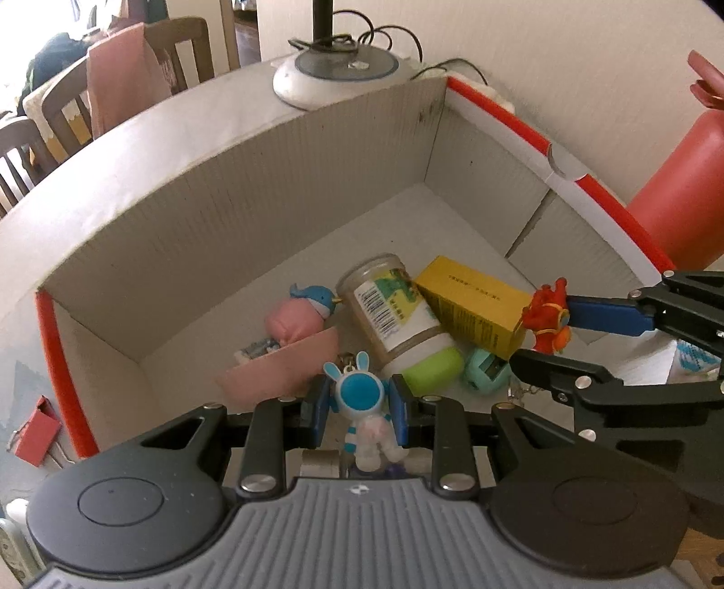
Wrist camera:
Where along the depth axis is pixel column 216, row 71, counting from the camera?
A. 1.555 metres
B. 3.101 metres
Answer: A
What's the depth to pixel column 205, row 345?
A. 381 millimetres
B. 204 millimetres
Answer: B
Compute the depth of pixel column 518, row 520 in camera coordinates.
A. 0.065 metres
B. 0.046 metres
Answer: B
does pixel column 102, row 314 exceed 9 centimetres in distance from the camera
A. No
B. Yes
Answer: B
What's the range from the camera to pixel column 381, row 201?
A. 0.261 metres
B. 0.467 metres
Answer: A
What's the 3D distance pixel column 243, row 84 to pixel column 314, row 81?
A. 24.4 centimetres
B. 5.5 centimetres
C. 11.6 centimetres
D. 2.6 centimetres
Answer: C
